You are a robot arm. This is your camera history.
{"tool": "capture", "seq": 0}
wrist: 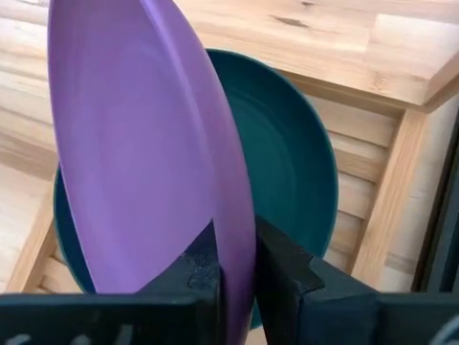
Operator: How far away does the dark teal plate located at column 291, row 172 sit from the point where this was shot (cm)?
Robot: From the lens, the dark teal plate located at column 291, row 172 is about 20.6 centimeters away.
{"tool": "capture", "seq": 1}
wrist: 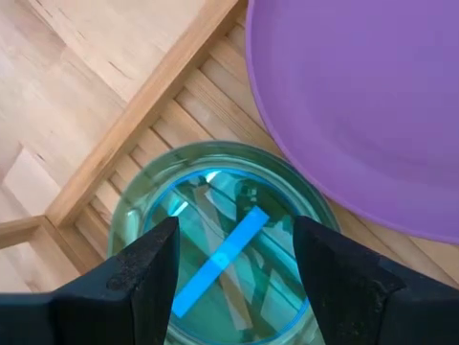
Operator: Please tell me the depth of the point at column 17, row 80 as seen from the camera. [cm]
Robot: The camera sees the point at column 17, row 80 at a depth of 24.8 centimeters.
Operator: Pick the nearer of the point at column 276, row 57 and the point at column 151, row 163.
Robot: Of the point at column 276, row 57 and the point at column 151, row 163, the camera is closer to the point at column 276, row 57.
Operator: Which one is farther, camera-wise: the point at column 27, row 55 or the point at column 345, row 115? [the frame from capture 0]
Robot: Of the point at column 27, row 55 and the point at column 345, row 115, the one with the larger depth is the point at column 27, row 55.
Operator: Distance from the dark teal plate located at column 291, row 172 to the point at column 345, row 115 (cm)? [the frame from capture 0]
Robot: The distance separating the point at column 345, row 115 and the dark teal plate located at column 291, row 172 is roughly 7.1 centimeters.
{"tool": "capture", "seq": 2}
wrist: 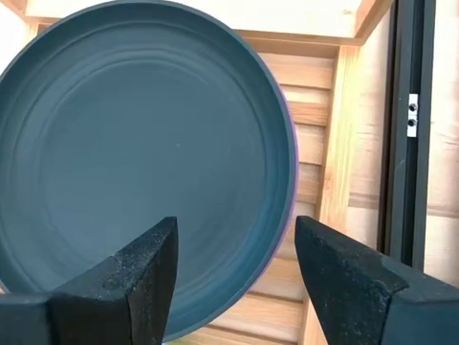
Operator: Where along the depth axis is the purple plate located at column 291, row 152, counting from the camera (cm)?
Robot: The photo places the purple plate located at column 291, row 152 at a depth of 16.7 centimeters.
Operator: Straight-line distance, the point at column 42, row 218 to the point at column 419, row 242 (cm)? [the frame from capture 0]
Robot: The segment joining the point at column 42, row 218 and the point at column 419, row 242 has a length of 28.1 centimeters.
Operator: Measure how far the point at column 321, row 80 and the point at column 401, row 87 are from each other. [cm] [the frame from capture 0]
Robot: In the real scene, the point at column 321, row 80 and the point at column 401, row 87 are separated by 5.2 centimeters, point to point.
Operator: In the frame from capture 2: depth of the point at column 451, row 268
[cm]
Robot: The camera's distance to the point at column 451, row 268 comes out to 20.4 centimeters.
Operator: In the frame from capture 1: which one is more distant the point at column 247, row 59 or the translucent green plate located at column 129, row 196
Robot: Ranking the point at column 247, row 59 and the translucent green plate located at column 129, row 196 by depth, the farther comes out as the translucent green plate located at column 129, row 196.
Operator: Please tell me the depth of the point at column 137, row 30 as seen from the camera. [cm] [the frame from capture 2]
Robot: The point at column 137, row 30 is at a depth of 18.6 centimeters.
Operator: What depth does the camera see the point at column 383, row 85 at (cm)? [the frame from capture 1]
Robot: Along the camera's viewing axis, the point at column 383, row 85 is 16.6 centimeters out.
